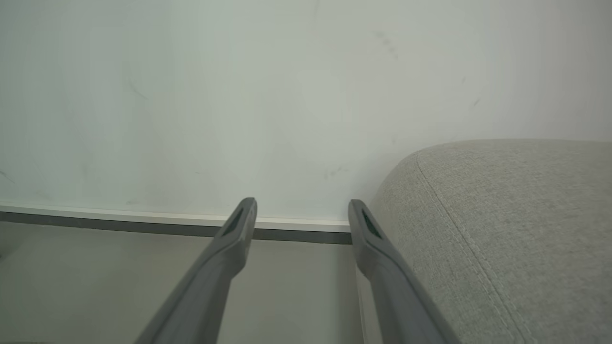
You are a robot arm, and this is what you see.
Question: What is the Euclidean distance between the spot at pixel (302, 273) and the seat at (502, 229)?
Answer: 411 millimeters.

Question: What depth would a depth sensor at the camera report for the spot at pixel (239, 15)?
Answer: 330 millimeters.

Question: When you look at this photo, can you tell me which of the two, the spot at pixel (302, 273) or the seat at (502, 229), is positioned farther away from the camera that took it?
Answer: The spot at pixel (302, 273).

